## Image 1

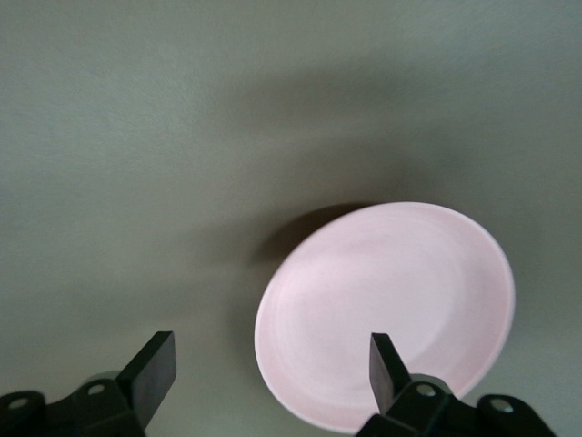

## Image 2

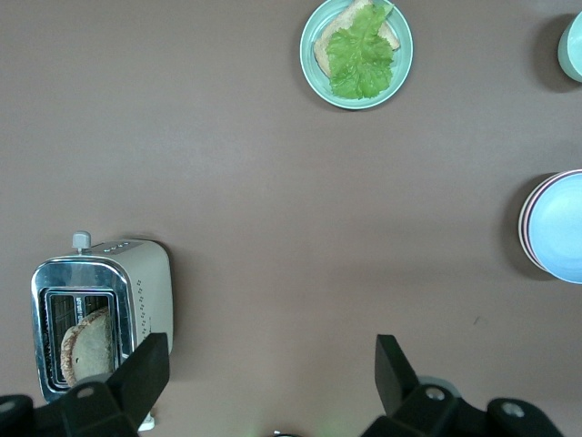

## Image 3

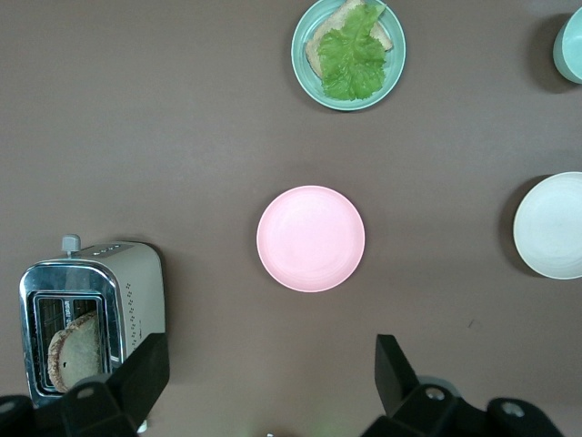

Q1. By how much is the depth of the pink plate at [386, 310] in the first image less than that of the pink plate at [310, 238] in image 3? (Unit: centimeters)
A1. 38.4 centimeters

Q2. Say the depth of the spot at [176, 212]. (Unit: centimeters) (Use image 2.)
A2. approx. 67.4 centimeters

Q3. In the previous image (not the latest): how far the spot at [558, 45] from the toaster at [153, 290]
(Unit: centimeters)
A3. approx. 83.7 centimeters

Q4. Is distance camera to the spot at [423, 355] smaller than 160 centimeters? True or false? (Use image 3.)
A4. true

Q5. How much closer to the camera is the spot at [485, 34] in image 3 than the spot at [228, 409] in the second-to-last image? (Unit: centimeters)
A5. 9.5 centimeters

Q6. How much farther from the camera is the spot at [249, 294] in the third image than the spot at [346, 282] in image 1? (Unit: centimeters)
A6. 41.3 centimeters

